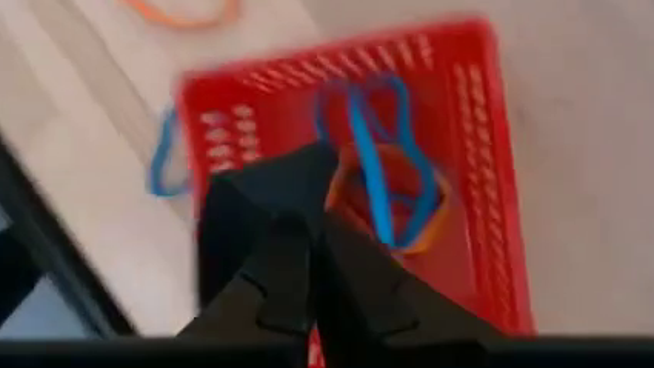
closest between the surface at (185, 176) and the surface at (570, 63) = The surface at (570, 63).
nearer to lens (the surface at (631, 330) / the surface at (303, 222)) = The surface at (303, 222).
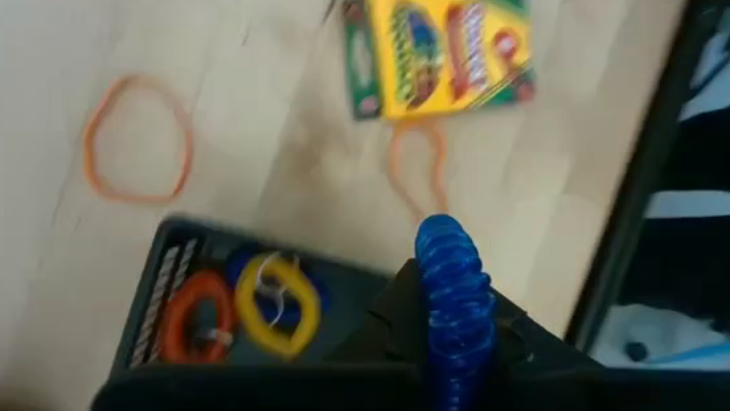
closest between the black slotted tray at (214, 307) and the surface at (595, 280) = The black slotted tray at (214, 307).
